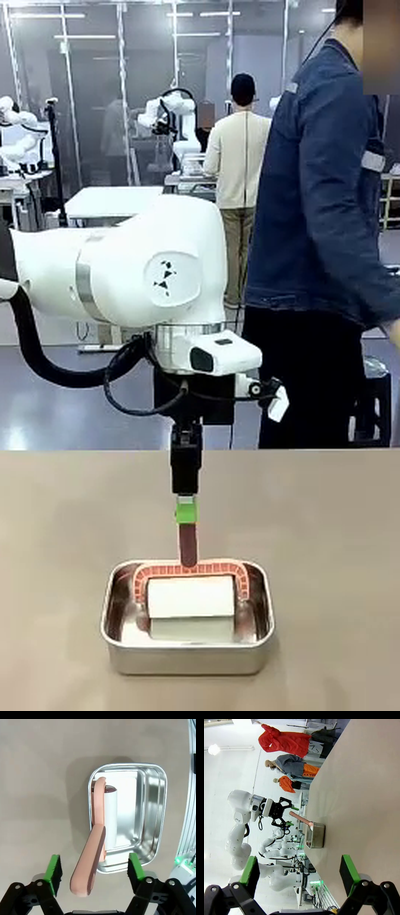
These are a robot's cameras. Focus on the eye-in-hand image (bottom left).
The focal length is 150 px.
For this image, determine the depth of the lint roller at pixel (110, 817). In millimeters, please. It's roughly 220 mm from the lens.
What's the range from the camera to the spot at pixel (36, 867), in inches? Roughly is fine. The camera is 11 in from the spot at pixel (36, 867).
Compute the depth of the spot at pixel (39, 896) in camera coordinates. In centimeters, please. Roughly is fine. That's 8 cm.
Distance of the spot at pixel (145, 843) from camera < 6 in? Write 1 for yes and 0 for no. 0
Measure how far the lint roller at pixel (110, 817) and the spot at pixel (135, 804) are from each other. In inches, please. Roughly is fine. approx 3 in
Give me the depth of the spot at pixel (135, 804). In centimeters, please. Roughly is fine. The camera is 28 cm from the spot at pixel (135, 804).
